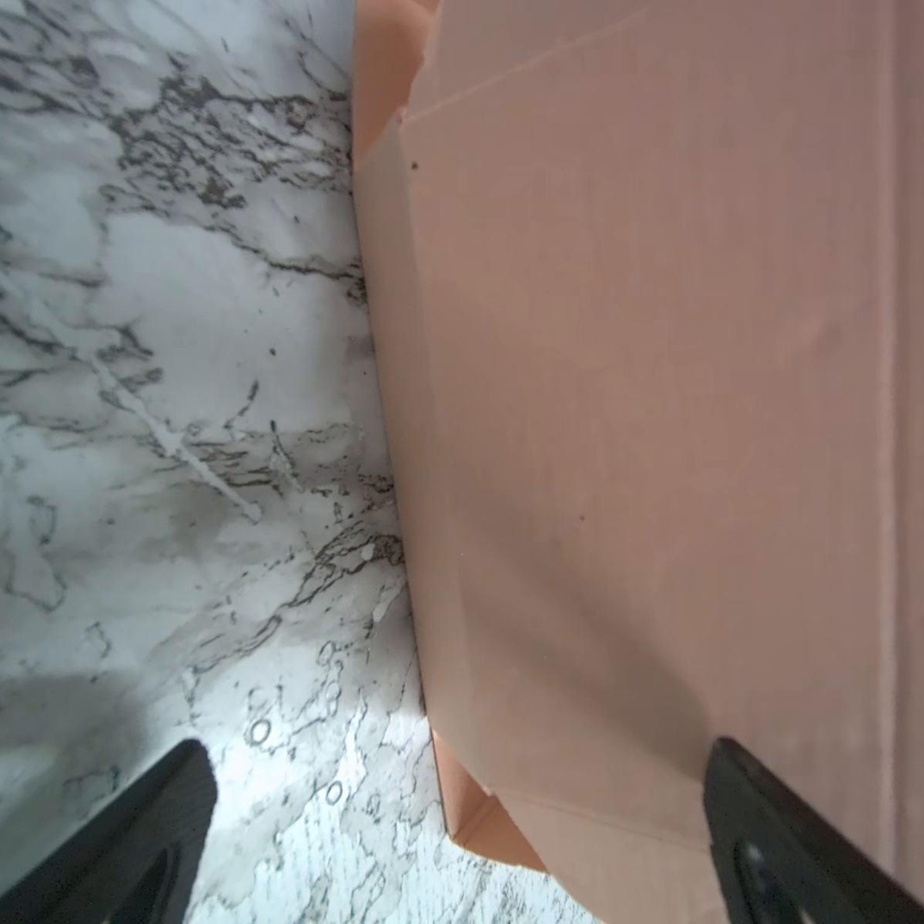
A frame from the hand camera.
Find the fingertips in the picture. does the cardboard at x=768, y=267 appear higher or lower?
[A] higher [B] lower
[A] higher
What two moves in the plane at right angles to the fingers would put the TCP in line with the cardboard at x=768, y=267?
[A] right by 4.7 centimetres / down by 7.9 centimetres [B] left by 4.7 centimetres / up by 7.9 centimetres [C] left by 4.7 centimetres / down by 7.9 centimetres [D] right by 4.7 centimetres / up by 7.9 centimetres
[D] right by 4.7 centimetres / up by 7.9 centimetres
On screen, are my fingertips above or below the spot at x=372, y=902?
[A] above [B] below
[A] above
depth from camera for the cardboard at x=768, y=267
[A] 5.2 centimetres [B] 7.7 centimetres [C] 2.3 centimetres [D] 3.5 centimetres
[B] 7.7 centimetres
